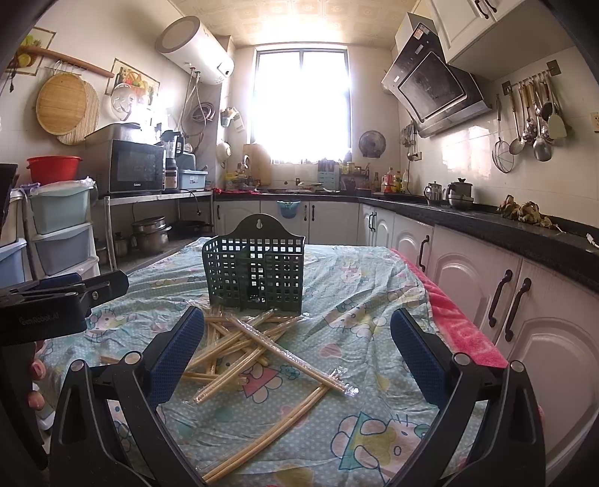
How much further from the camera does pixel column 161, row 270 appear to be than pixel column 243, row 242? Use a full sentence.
The extra depth of pixel column 161, row 270 over pixel column 243, row 242 is 4.5 in.
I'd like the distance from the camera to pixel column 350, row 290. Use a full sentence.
The distance between the camera and pixel column 350, row 290 comes out to 18.6 in.
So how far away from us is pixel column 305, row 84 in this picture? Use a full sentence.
The image puts pixel column 305, row 84 at a depth of 85.9 in.
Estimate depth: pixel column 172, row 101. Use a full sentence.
The estimated depth of pixel column 172, row 101 from the camera is 59.3 in.
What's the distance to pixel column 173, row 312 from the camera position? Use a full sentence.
As far as I can tell, pixel column 173, row 312 is 14.0 in from the camera.
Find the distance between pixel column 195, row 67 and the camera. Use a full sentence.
Pixel column 195, row 67 sits 54.7 in from the camera.
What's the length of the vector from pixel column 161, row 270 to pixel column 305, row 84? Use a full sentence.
Pixel column 161, row 270 and pixel column 305, row 84 sit about 101.4 in from each other.
